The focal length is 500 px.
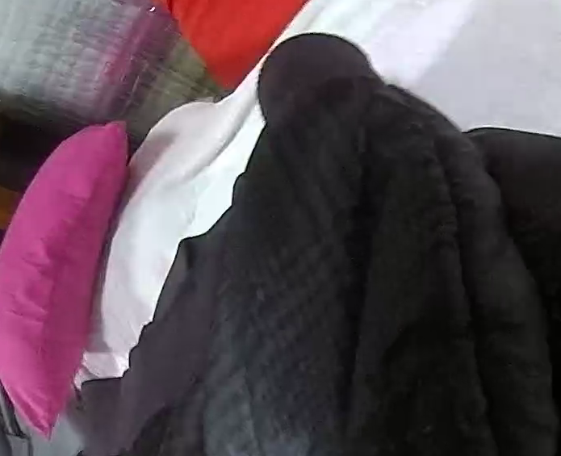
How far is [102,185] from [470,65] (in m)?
0.42

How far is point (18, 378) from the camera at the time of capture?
545 millimetres

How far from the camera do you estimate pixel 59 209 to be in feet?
1.68

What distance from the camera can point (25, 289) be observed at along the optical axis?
20.57 inches

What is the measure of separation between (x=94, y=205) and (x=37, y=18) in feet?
1.74

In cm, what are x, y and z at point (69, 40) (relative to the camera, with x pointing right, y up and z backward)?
(-39.9, 37.4, -83.9)

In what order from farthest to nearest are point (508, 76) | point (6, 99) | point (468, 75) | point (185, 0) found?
1. point (6, 99)
2. point (185, 0)
3. point (468, 75)
4. point (508, 76)

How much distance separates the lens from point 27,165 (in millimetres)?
970

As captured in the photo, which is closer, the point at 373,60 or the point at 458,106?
the point at 458,106

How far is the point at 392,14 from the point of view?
28.9 cm

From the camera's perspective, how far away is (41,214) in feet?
1.73

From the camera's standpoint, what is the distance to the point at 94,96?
3.107 feet

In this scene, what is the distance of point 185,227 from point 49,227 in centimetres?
15.8

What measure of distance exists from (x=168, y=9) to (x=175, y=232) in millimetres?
384

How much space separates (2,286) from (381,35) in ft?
1.71

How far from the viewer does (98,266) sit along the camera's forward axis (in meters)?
0.58

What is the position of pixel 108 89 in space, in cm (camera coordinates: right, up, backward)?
(-34.5, 29.2, -93.8)

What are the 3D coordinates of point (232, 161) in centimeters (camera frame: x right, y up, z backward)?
(-4.5, 6.2, -45.9)

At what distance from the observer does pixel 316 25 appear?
0.41 m

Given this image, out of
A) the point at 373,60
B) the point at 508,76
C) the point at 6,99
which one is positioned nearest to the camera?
the point at 508,76

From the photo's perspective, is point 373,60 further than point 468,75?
Yes

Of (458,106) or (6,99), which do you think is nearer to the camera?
(458,106)

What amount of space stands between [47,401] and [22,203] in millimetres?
257
